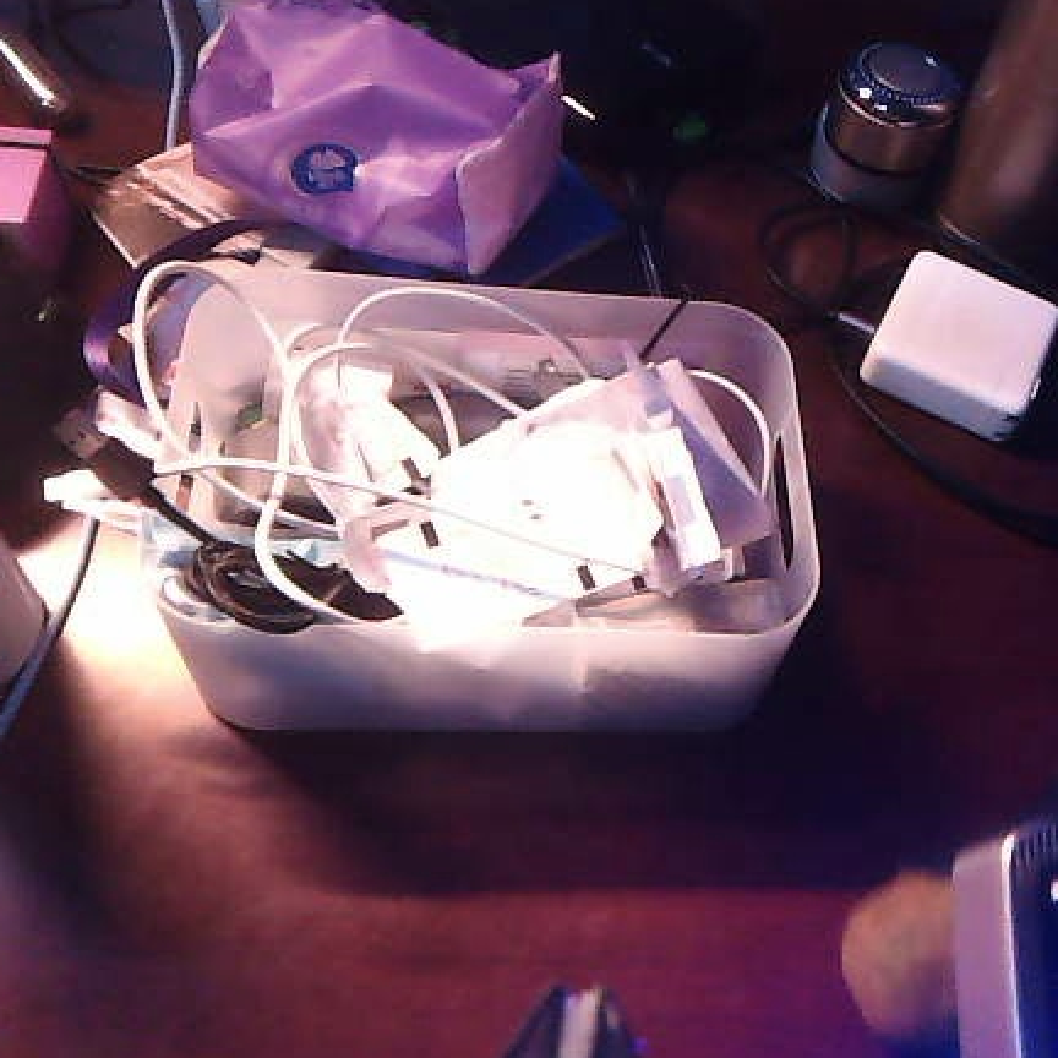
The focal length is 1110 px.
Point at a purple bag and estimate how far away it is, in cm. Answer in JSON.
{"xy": [373, 121], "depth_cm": 46.9}
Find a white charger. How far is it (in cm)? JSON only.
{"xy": [963, 341], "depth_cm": 53.5}
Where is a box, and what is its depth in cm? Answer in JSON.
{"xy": [495, 679], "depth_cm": 38.8}
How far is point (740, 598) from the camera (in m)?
0.405
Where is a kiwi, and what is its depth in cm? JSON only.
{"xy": [892, 951], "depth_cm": 37.1}
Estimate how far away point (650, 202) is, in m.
0.582
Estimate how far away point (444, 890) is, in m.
0.393
